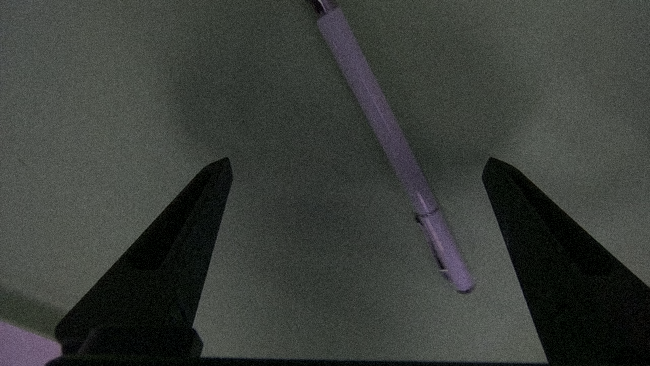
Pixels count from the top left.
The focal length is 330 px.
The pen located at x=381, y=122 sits 12.5 cm from the camera.
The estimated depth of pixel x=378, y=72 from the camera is 12.0 cm.
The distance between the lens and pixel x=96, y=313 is 6.1 cm.
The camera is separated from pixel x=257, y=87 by 12.4 cm.
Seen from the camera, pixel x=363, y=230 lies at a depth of 14.8 cm.
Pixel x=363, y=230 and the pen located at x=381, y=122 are 5.0 cm apart.
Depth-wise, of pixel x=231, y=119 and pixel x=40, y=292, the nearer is pixel x=231, y=119.
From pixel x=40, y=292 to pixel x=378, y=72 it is 20.4 cm.
